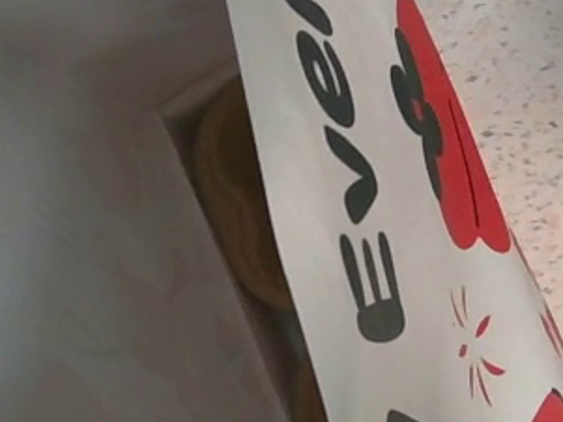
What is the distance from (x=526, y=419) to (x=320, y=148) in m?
0.071

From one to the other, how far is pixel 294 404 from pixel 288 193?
0.236 meters

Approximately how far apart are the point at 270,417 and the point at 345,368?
0.741ft

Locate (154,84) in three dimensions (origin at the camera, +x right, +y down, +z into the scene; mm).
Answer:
(-47, -48, 290)

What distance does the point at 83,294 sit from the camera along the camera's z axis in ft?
0.774

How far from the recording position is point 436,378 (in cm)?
10.0

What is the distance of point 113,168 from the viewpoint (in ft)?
0.897

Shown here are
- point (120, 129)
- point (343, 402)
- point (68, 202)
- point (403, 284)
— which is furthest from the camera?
point (120, 129)

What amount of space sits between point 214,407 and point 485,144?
16.3cm

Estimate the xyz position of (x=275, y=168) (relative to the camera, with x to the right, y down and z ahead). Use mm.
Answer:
(0, -5, 81)

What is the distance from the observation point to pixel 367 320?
0.088 meters

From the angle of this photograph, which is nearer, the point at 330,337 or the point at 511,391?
the point at 330,337

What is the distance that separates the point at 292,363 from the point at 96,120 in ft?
0.407

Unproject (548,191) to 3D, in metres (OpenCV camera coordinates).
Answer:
(0.118, -0.009, 0.311)

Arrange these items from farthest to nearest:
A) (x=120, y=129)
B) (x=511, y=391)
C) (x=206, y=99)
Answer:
1. (x=206, y=99)
2. (x=120, y=129)
3. (x=511, y=391)

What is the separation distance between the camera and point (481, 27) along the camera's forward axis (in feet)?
1.070

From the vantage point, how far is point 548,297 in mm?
306

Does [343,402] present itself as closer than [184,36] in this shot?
Yes

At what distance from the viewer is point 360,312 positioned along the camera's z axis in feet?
0.285

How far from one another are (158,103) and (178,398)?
0.392 ft

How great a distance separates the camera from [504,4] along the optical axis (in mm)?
324

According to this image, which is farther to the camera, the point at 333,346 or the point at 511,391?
the point at 511,391

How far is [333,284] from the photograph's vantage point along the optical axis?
84 millimetres
